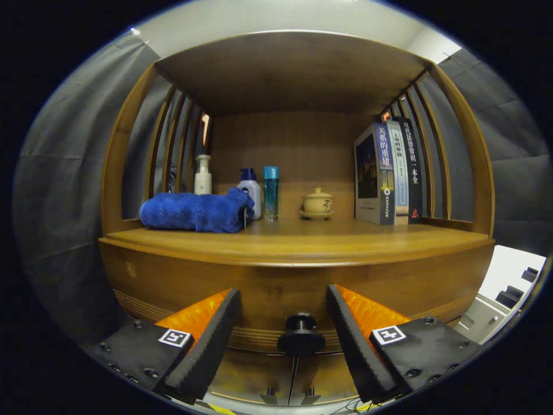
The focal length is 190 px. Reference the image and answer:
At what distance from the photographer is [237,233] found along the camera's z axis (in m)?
0.263

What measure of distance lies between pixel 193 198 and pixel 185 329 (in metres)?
0.225

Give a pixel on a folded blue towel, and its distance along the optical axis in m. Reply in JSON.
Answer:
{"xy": [196, 211], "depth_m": 0.250}

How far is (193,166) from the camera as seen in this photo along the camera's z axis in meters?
0.458

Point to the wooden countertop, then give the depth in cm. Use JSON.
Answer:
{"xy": [302, 242], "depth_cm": 20.9}

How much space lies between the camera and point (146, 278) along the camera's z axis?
6.50 inches

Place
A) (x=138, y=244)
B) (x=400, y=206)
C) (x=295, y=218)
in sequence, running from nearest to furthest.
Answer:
1. (x=138, y=244)
2. (x=400, y=206)
3. (x=295, y=218)

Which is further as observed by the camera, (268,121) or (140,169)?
(140,169)

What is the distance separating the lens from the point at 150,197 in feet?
0.985

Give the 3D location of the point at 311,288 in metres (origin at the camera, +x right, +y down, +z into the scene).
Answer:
(0.030, 0.080, 0.148)

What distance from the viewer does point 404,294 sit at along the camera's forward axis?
14.0 centimetres

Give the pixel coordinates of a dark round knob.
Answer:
(301, 335)

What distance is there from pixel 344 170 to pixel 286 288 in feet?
1.538

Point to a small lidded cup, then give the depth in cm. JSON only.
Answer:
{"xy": [317, 204], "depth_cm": 44.4}

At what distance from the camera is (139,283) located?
166mm

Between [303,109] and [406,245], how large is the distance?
0.538m

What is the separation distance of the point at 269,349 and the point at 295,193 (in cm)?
45.6

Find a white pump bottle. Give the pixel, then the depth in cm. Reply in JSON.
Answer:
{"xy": [203, 175], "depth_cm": 46.0}

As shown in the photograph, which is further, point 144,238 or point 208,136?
point 208,136

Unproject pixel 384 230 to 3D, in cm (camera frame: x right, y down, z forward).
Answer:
(17.6, 4.1, 27.1)

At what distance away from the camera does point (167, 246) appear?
0.172m

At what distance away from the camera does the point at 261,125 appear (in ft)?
1.781

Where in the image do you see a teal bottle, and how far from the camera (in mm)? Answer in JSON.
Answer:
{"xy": [271, 193], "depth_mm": 462}
